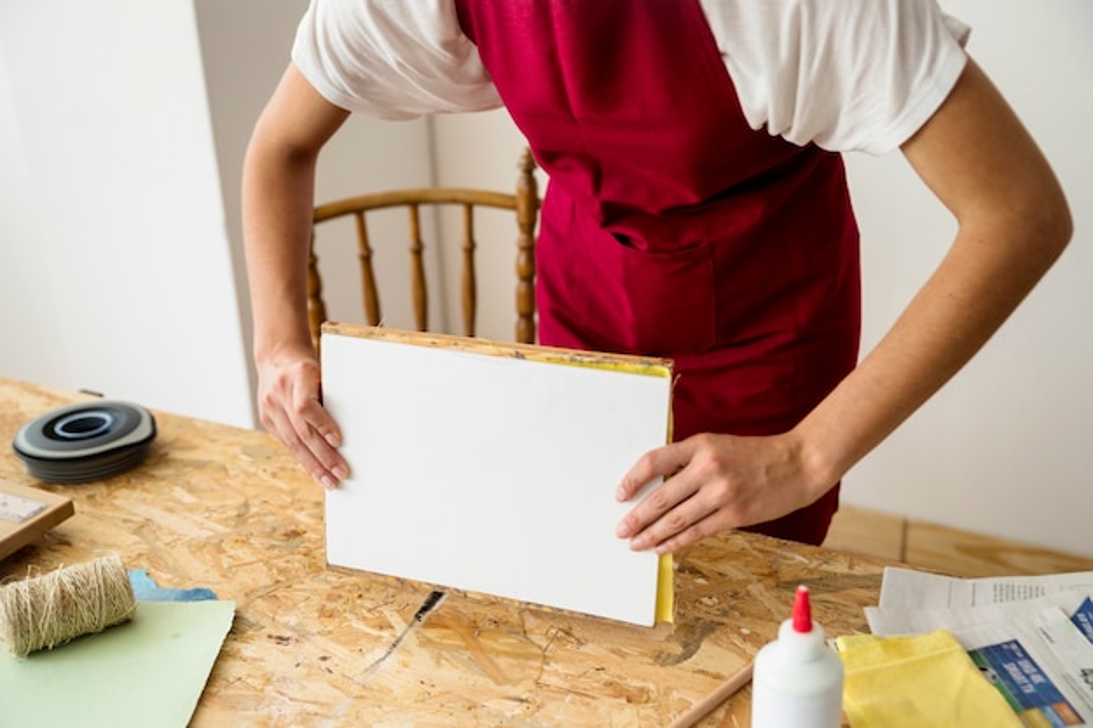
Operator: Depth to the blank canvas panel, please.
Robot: 134 centimeters from the camera.
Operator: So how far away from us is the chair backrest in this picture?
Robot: 206 centimeters.
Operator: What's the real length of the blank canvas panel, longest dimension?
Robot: Best guess, 33 centimeters.
